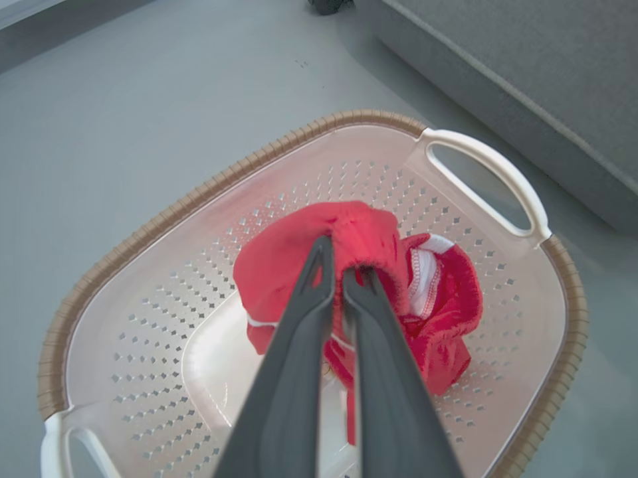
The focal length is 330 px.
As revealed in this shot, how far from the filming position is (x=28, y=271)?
0.35 meters

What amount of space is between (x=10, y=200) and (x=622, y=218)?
0.68 m

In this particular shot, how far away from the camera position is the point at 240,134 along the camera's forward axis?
42.3cm

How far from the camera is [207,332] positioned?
31.0 centimetres

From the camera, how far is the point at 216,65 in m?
0.47

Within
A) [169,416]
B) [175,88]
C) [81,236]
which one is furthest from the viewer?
[175,88]

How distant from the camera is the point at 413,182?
0.909 ft

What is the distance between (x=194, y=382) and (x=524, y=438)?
0.823 feet

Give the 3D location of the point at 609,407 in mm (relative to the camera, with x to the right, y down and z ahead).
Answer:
(303, 177, 322)

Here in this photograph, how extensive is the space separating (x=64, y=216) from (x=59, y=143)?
108mm

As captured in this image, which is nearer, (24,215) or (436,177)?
(436,177)

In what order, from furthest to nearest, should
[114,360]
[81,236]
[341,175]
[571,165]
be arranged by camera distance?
[81,236]
[571,165]
[341,175]
[114,360]

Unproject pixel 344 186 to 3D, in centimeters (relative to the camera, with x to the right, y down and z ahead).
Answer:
(2.4, -4.9, 29.8)

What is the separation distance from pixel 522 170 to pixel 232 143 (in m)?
0.38

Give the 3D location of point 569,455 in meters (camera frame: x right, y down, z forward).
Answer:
(0.247, 0.214, 0.306)

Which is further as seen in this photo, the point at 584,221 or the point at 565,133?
the point at 584,221

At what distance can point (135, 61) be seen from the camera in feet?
1.52

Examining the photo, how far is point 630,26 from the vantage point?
215mm

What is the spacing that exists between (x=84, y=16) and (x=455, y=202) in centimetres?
59.1

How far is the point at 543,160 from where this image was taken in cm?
35.5

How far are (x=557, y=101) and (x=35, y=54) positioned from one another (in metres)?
0.68

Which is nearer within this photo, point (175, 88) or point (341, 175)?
point (341, 175)

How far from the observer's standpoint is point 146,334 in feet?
0.76
